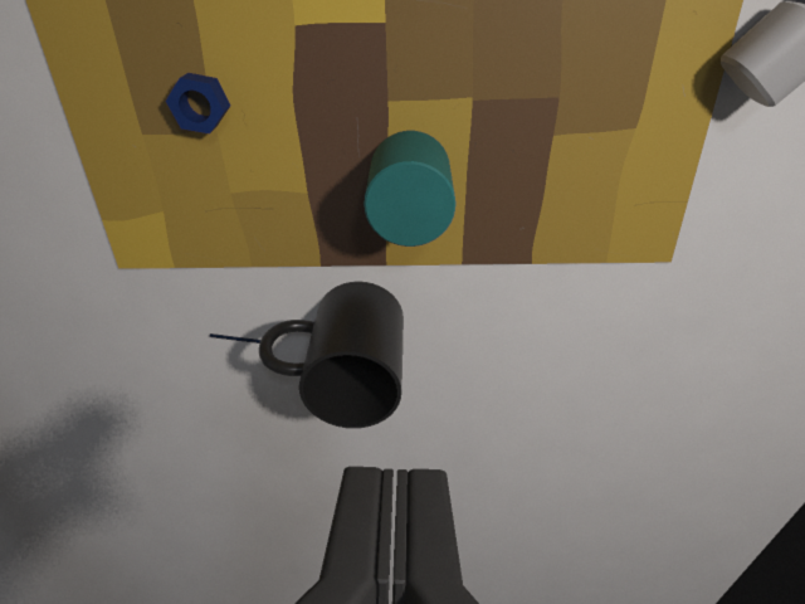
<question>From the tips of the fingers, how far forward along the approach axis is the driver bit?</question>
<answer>29.5 centimeters</answer>
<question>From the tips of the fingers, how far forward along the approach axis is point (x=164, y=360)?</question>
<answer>29.7 centimeters</answer>
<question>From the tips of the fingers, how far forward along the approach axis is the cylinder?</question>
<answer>23.3 centimeters</answer>
